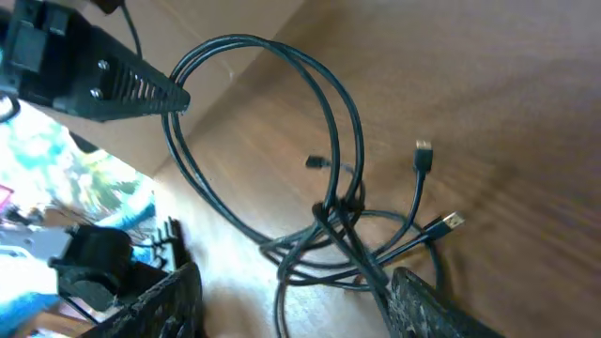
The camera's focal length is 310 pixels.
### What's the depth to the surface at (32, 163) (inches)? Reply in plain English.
It's roughly 82.5 inches from the lens.

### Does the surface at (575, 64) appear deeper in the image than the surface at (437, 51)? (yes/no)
no

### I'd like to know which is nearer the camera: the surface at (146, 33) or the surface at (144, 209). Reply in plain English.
Looks like the surface at (146, 33).

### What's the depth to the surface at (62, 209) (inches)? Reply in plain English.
Its depth is about 87.7 inches.

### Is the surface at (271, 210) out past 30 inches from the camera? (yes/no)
no

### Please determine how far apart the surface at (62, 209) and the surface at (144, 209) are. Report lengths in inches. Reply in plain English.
I'd say 21.5 inches.

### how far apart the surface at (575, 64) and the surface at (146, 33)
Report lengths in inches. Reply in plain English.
33.8 inches

